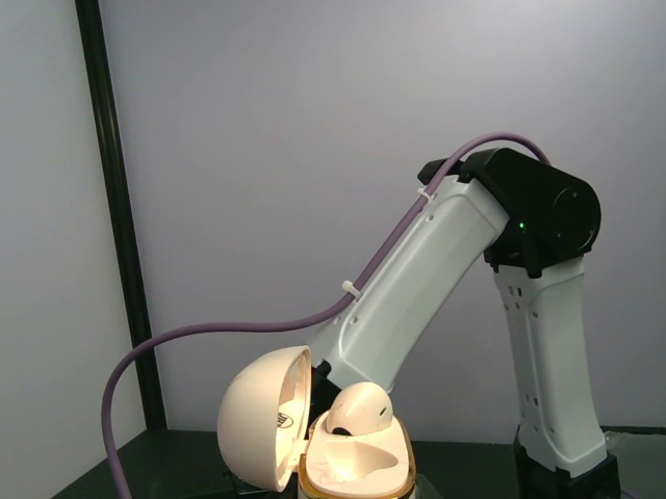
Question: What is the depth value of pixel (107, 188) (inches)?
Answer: ~35.9 inches

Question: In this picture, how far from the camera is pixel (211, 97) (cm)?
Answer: ~84.5 centimetres

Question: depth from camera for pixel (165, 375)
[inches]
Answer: ~37.6 inches

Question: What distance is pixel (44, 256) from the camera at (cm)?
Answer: ~77.7 centimetres

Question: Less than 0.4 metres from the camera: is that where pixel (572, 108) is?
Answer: No

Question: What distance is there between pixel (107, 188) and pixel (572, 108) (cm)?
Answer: ~84.7 centimetres

